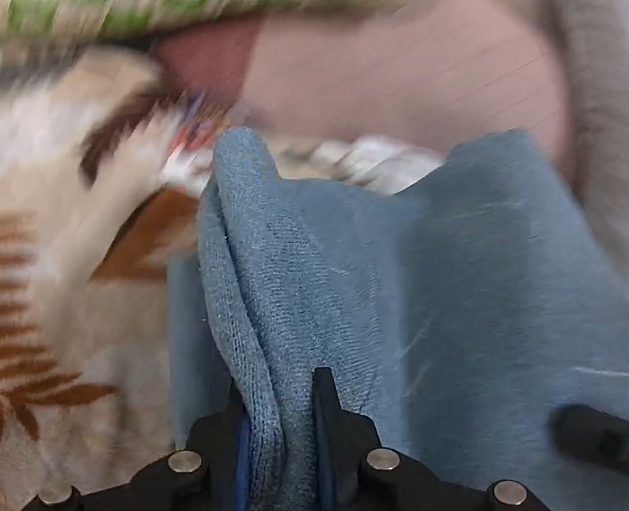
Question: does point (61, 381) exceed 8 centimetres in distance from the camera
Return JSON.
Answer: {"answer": true}

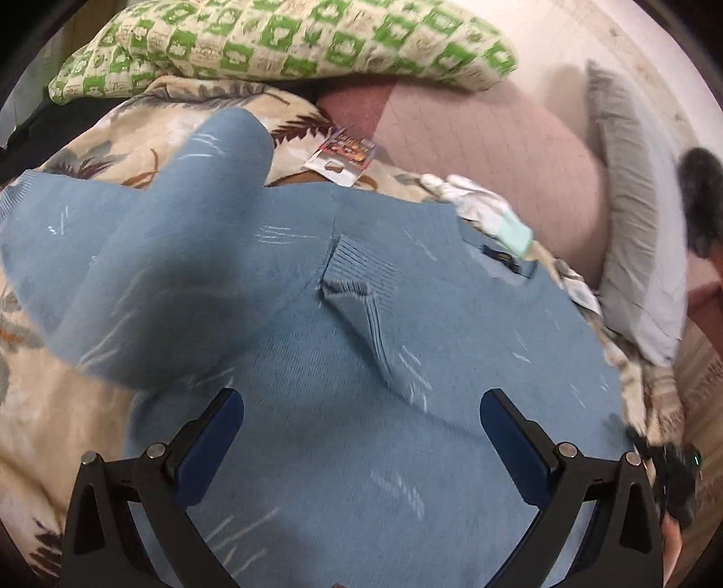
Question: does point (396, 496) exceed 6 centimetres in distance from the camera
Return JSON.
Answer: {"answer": true}

